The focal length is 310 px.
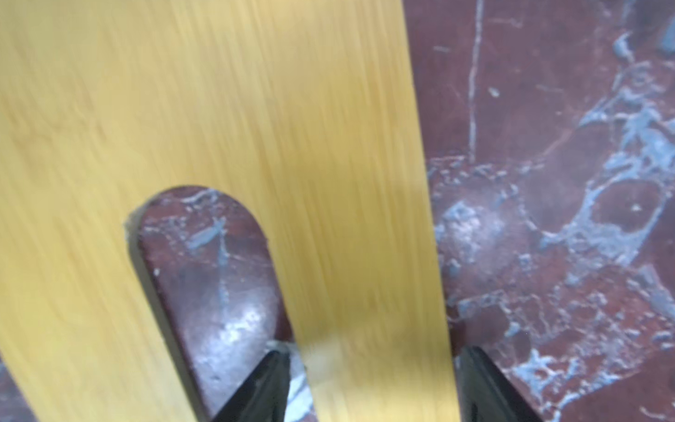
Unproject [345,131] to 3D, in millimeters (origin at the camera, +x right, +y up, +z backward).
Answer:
(2, 20, -81)

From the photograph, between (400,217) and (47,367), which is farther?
(47,367)

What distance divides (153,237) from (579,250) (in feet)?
0.41

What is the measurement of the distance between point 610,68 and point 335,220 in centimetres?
8.2

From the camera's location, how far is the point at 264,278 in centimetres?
9.5

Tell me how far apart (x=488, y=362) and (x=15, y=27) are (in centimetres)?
14.0

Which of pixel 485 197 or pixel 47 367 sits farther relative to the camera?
pixel 47 367

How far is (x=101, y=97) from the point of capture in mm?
82

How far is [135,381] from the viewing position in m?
0.11

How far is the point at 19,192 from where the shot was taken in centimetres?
9.1

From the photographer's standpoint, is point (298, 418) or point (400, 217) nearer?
point (400, 217)

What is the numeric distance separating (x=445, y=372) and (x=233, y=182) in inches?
3.38

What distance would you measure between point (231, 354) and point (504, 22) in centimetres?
11.7

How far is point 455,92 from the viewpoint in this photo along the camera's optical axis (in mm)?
76

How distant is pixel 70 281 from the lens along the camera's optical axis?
98 millimetres

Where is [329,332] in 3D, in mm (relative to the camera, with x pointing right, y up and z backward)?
(-2, -34, -99)

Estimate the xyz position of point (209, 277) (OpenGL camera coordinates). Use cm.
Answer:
(-3.6, -1.7, -9.6)

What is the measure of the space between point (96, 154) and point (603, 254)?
14.5cm

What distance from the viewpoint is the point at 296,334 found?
0.10m

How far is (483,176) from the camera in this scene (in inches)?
3.25

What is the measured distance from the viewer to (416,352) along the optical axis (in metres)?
0.10
